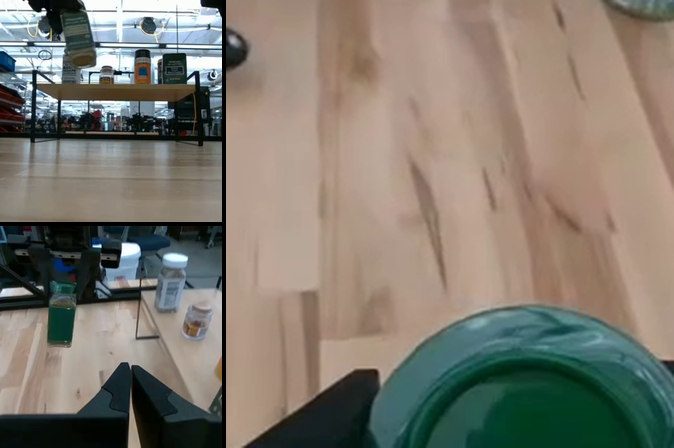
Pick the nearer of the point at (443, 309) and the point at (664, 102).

the point at (443, 309)

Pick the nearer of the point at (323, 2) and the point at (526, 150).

the point at (526, 150)

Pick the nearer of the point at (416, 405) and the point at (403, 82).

the point at (416, 405)

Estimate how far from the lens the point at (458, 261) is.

15.4 in

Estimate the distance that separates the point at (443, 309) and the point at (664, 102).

9.4 in

